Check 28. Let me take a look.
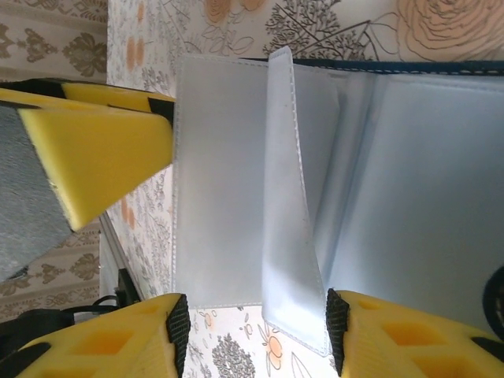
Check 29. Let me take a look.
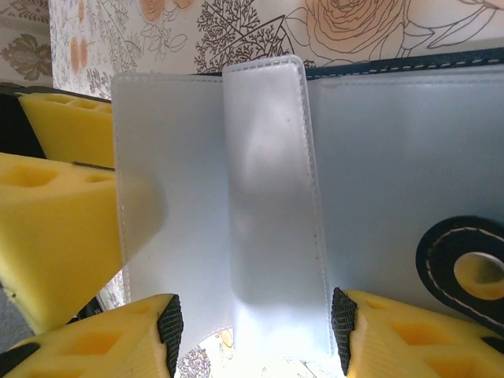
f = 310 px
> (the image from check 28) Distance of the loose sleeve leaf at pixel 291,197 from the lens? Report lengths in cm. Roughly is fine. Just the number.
10
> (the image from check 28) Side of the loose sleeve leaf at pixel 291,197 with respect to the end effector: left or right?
right
